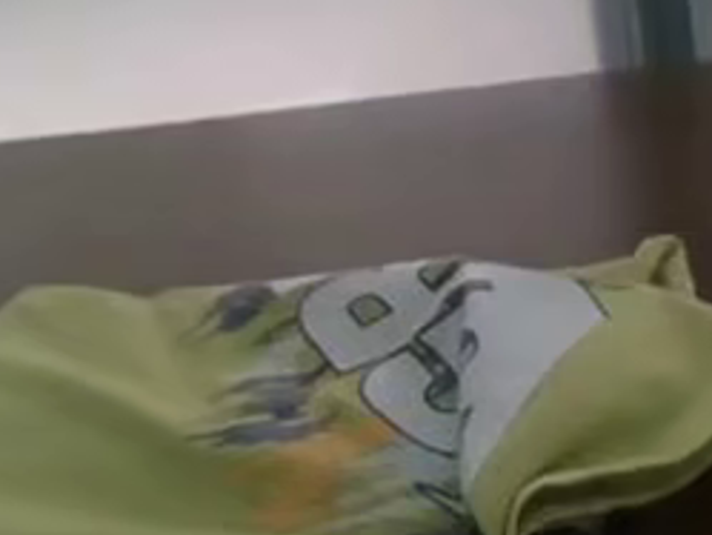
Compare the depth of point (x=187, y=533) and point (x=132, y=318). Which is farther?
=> point (x=132, y=318)
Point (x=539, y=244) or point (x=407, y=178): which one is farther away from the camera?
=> point (x=407, y=178)
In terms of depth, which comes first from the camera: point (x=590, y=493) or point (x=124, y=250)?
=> point (x=590, y=493)
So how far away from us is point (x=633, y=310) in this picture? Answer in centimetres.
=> 27.3
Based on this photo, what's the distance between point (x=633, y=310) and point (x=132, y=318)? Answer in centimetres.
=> 18.2
